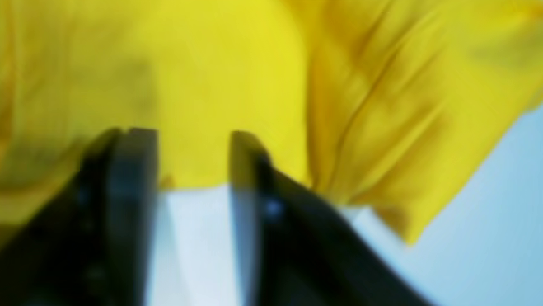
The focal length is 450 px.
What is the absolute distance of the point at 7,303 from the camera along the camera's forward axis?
0.190 feet

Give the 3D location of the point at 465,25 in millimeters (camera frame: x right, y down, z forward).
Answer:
(60, -40, 165)

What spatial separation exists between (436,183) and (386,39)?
0.048 meters

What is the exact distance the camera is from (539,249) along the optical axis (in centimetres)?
25.7

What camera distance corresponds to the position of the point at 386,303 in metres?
0.067

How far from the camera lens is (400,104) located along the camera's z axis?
0.156 m

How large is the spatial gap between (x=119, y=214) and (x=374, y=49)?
0.349ft

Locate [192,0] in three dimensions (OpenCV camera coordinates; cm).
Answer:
(-3.0, -5.5, 17.0)

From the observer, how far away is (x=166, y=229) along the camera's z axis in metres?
0.183

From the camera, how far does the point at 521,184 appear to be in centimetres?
25.4

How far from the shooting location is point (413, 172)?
153mm

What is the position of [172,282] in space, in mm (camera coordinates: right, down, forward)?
(-42, 55, 182)

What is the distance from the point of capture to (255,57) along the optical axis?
18.0 centimetres

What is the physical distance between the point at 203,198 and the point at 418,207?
8.4cm

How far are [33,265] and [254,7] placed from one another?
135 millimetres

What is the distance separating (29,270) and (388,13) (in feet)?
0.440

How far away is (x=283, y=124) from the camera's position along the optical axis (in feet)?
0.605
